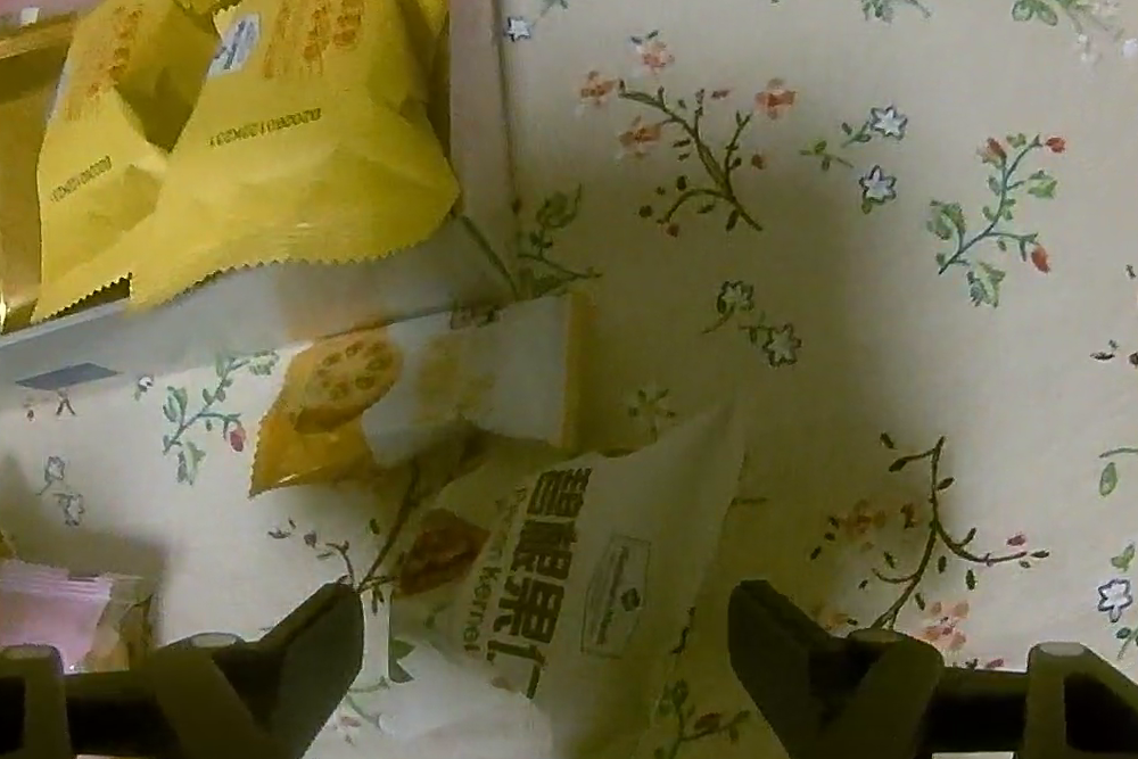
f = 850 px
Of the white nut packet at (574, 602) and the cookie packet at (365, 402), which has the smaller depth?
Pretty sure it's the white nut packet.
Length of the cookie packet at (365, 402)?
It's 2.7 inches long.
